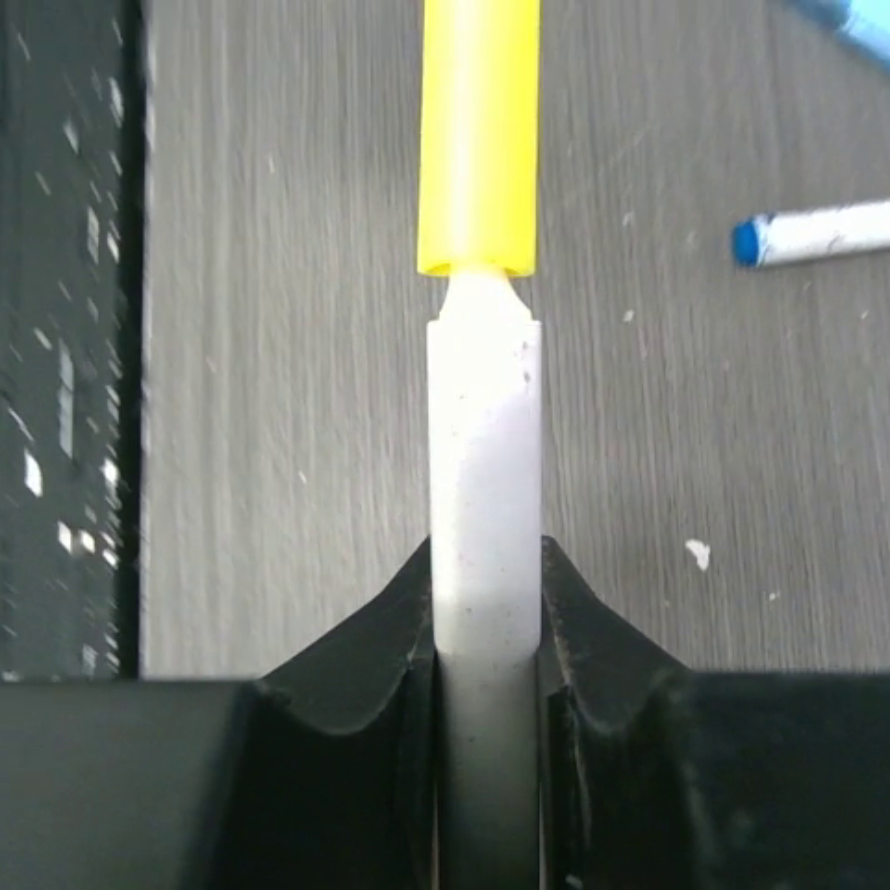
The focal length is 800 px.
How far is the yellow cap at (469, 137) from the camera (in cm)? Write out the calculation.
True size ≈ 1.2 cm
Opposite edges: (420, 137), (539, 139)
Size in the image = √((539 − 420)² + (139 − 137)²) = 119 px
Depth = focal length × true size / size in the image = 800 × 1.2 / 119 = 8.1 cm
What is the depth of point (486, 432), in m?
0.083
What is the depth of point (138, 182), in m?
0.295
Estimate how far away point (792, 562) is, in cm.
26.1
